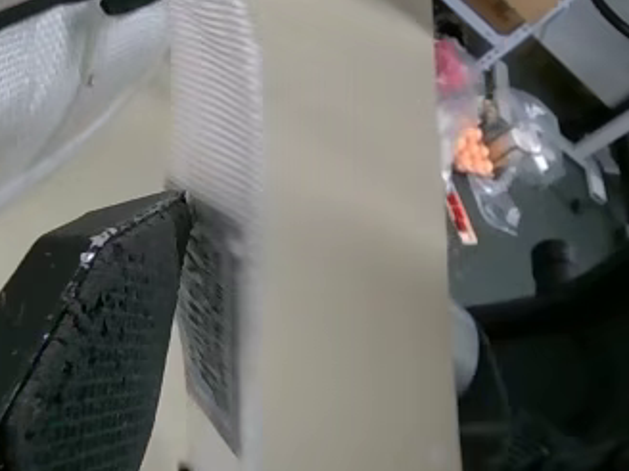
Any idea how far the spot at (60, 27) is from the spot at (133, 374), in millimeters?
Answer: That's roughly 55 millimeters.
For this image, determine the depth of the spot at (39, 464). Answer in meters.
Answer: Approximately 0.065 meters.
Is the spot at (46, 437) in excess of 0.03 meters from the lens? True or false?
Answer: True
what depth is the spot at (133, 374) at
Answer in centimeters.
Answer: It's roughly 8.3 centimeters from the lens.
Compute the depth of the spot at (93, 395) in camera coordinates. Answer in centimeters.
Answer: Estimated at 7.4 centimeters.
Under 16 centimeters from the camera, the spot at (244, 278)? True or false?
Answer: True
